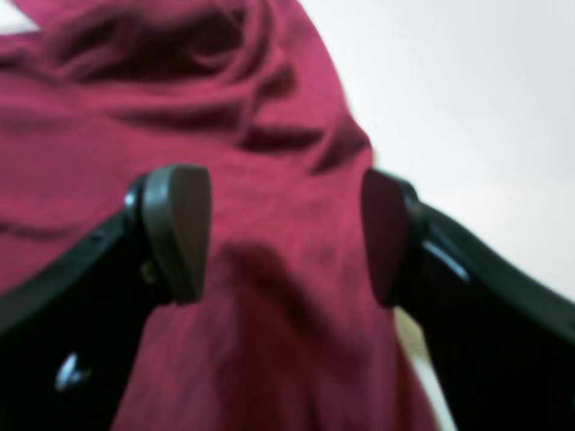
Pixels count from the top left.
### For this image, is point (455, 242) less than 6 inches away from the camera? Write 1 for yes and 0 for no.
1

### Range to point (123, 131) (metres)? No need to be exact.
Somewhere near 0.16 metres.

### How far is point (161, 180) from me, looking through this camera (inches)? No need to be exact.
I'd estimate 3 inches.

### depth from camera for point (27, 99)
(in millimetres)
About 163 millimetres.

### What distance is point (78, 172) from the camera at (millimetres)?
I'd estimate 155 millimetres.

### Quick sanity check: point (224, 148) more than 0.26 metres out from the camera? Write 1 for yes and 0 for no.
0

